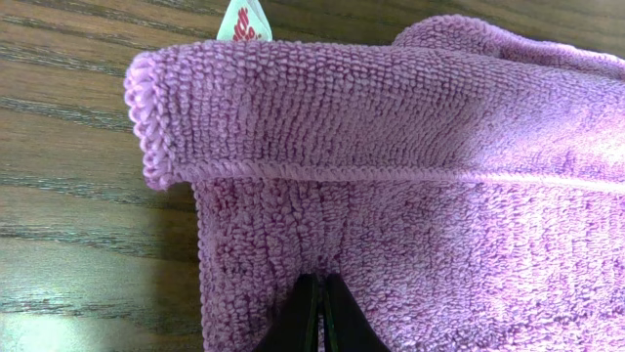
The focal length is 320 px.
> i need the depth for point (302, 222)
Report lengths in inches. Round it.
3 inches
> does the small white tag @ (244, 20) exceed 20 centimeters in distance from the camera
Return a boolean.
false
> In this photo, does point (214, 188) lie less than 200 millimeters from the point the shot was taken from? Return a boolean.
true
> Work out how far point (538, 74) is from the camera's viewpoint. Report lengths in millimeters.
96 millimeters
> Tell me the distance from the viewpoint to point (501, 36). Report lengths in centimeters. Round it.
10 centimeters
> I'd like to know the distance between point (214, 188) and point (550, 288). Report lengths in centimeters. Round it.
12 centimeters
